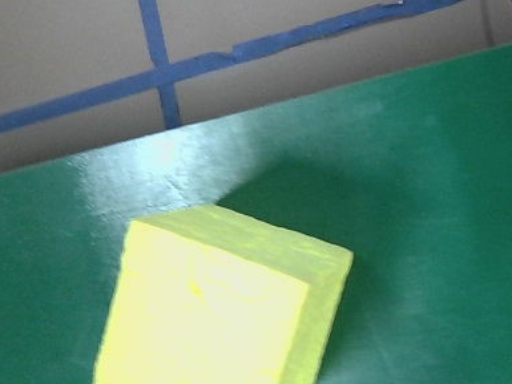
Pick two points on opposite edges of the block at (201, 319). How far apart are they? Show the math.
Real span ~ 8.0 cm
Endpoints: (115, 291), (322, 359)
Apparent span = sqrt((322 - 115)**2 + (359 - 291)**2) = 218 px
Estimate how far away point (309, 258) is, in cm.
21.1
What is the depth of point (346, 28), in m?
0.30
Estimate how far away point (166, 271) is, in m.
0.20
